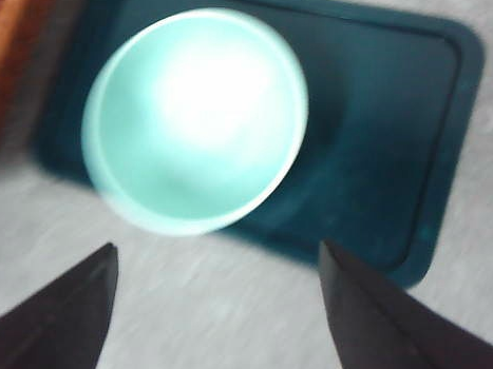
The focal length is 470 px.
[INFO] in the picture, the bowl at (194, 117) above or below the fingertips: above
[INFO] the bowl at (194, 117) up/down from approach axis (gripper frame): 0.026 m down
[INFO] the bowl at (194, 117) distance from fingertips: 0.198 m
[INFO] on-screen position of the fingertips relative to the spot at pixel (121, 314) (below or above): above
